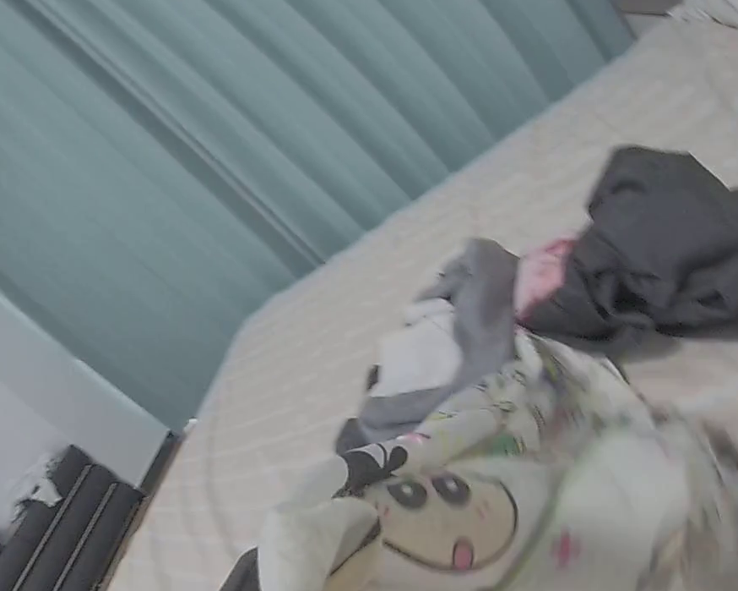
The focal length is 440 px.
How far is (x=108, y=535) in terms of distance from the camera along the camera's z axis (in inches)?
73.46

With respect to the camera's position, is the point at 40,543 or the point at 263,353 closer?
the point at 263,353

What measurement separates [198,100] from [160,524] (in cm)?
130.7

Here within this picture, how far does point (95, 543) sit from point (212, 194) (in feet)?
6.249

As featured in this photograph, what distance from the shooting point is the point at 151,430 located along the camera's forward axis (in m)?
2.399

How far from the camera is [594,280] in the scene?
0.396m

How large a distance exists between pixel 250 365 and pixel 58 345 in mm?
1740

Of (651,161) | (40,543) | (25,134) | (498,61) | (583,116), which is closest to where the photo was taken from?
(651,161)

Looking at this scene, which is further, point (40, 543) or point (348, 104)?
point (40, 543)

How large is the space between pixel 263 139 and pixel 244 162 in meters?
0.112

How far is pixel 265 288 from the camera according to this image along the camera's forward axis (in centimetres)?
175.6

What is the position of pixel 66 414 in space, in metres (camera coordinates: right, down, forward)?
(-1.676, 0.668, 2.012)

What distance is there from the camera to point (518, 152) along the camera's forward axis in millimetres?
981

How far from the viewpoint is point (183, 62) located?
1.263m

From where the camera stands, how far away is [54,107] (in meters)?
1.349

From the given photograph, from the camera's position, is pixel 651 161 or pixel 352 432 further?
pixel 352 432

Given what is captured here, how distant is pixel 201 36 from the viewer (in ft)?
3.993

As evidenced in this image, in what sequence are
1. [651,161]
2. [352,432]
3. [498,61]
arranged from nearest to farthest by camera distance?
[651,161] → [352,432] → [498,61]

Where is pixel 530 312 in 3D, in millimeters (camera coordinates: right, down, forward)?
(180, 17, 484)

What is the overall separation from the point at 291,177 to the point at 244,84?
1.167 feet

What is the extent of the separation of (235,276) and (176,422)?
1257 millimetres

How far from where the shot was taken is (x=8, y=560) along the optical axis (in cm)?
139.7

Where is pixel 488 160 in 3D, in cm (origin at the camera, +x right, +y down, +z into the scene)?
(30.4, -33.4, 108.0)
